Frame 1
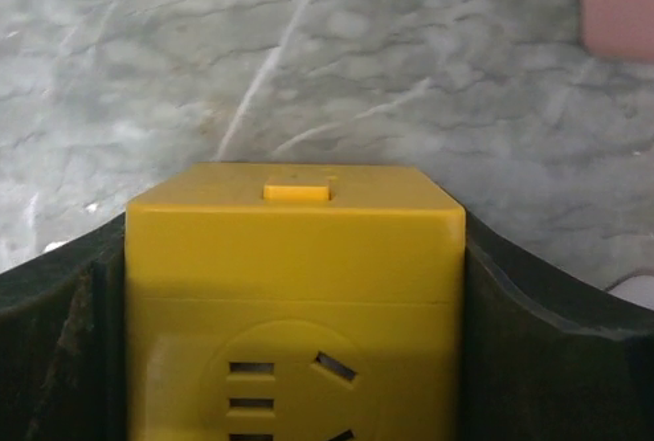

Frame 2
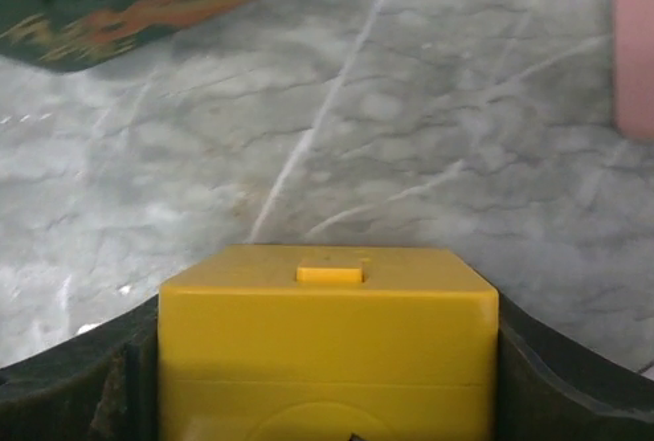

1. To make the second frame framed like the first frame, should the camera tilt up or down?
Down.
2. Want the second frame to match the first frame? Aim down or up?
Down.
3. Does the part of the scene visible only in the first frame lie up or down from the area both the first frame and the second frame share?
Down.
